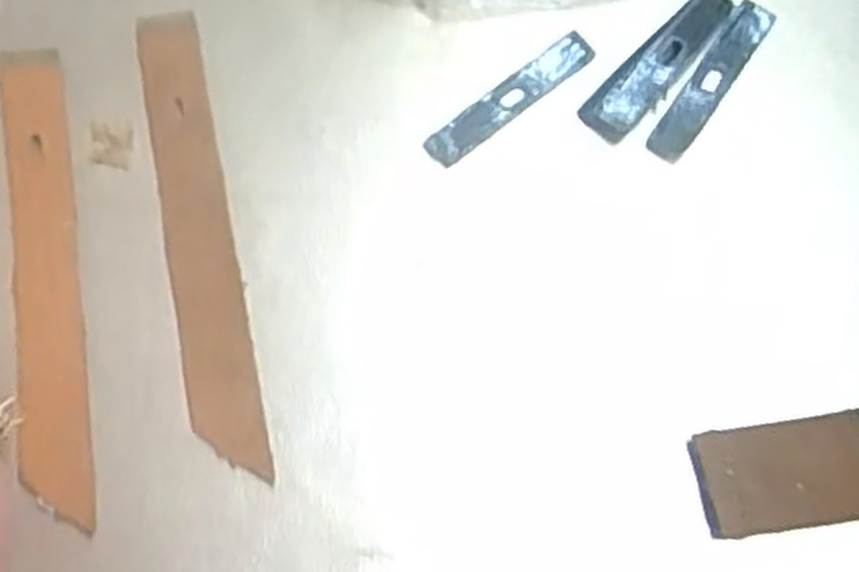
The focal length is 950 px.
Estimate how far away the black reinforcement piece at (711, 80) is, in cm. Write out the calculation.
Edges: (762, 7), (659, 157)
Real span ~ 4.8 cm
Span in pixels = sqrt((762 - 659)**2 + (157 - 7)**2) = 182 px
Depth = focal length * real span / span in pixels = 950 * 4.8 / 182 = 25.1 cm
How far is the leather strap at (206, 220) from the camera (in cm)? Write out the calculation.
Edges: (159, 14), (236, 466)
Real span ~ 11.7 cm
Span in pixels = sqrt((236 - 159)**2 + (466 - 14)**2) = 459 px
Depth = focal length * real span / span in pixels = 950 * 11.7 / 459 = 24.2 cm
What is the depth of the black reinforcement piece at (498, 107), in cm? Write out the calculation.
Edges: (432, 157), (586, 42)
Real span ~ 5.1 cm
Span in pixels = sqrt((586 - 432)**2 + (157 - 42)**2) = 192 px
Depth = focal length * real span / span in pixels = 950 * 5.1 / 192 = 25.2 cm
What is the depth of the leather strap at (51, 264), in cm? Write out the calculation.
Edges: (36, 50), (57, 517)
Real span ~ 11.9 cm
Span in pixels = sqrt((57 - 36)**2 + (517 - 50)**2) = 467 px
Depth = focal length * real span / span in pixels = 950 * 11.9 / 467 = 24.2 cm
